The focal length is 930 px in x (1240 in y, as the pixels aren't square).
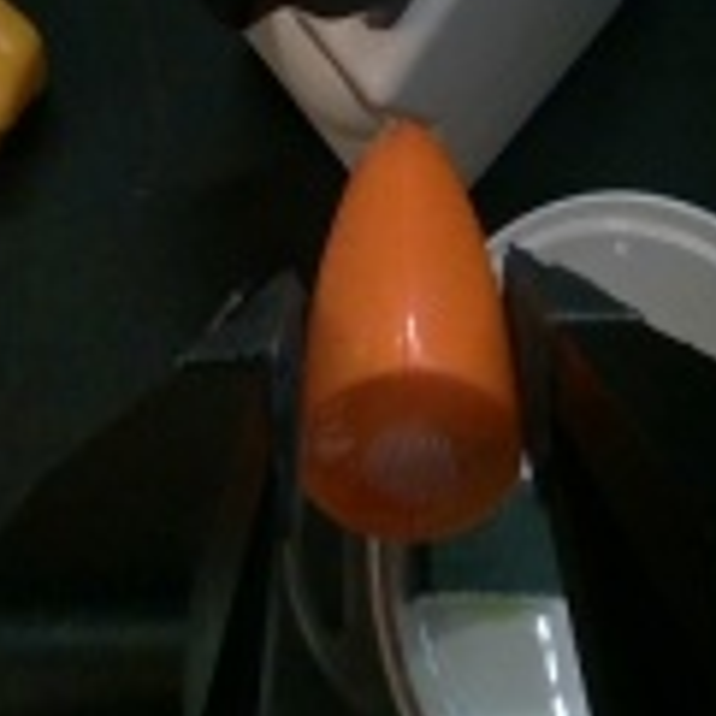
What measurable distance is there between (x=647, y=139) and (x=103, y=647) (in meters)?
0.18

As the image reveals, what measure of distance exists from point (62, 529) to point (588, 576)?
65 millimetres

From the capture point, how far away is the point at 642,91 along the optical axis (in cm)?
22.5

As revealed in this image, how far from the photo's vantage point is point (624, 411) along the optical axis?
9.7 cm

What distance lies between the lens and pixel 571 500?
121 millimetres

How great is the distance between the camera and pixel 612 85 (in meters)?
0.23

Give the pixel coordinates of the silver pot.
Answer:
(511, 713)

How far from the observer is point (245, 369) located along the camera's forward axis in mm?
110

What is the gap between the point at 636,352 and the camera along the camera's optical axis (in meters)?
0.11

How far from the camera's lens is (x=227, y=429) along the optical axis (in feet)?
0.32

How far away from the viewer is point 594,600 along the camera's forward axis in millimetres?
117

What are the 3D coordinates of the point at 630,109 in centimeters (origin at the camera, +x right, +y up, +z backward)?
(6.7, 4.6, -22.4)

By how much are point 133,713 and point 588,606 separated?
6.2cm

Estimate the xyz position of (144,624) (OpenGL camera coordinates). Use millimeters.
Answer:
(-17, -15, -75)

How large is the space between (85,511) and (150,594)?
13 mm
